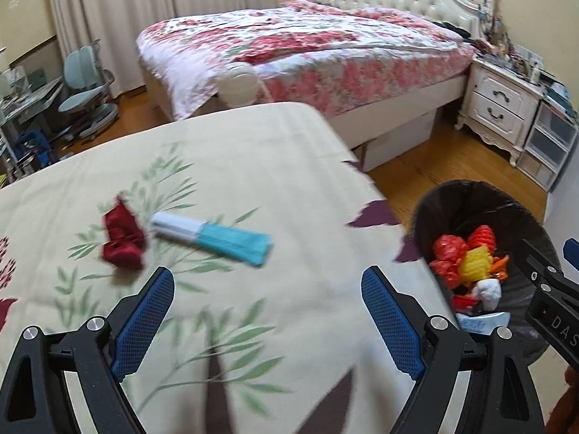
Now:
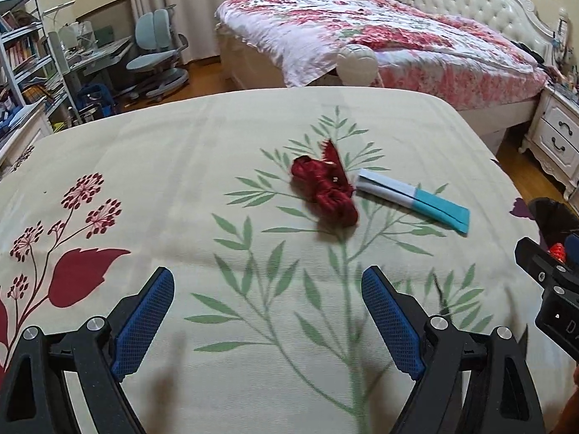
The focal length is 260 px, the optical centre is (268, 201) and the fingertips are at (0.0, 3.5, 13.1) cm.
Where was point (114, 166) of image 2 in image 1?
[15, 230]
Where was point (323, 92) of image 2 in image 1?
[171, 129]
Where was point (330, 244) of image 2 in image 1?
[121, 287]
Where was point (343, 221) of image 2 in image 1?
[128, 266]
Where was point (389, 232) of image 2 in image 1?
[171, 272]
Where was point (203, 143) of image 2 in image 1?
[66, 203]
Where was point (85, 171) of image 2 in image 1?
out of view
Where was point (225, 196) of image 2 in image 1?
[67, 251]
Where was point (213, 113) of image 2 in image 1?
[81, 170]
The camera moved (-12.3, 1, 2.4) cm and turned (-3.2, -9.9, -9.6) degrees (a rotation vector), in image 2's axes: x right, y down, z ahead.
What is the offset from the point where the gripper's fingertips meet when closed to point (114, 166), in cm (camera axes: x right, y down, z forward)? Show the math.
In image 1: (15, 230)
Lens distortion: too large to triangulate
Depth by eye ≈ 23.9 cm
Right of the camera ≈ -16.4 cm
Down from the camera ≈ -3.7 cm
From the fingertips = (right, down, depth) − fingertips = (-16.4, -3.7, 23.9) − (0.0, 3.5, 13.1) = (-16.4, -7.2, 10.8) cm
Would the fingertips close on that exact spot? no
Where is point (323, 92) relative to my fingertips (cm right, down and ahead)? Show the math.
In image 1: (171, 129)
Lens distortion: too large to triangulate
Depth by eye ≈ 30.4 cm
Right of the camera ≈ 6.9 cm
Down from the camera ≈ -13.9 cm
From the fingertips = (right, down, depth) − fingertips = (6.9, -13.9, 30.4) − (0.0, 3.5, 13.1) = (6.9, -17.4, 17.3) cm
Would the fingertips close on that exact spot? no
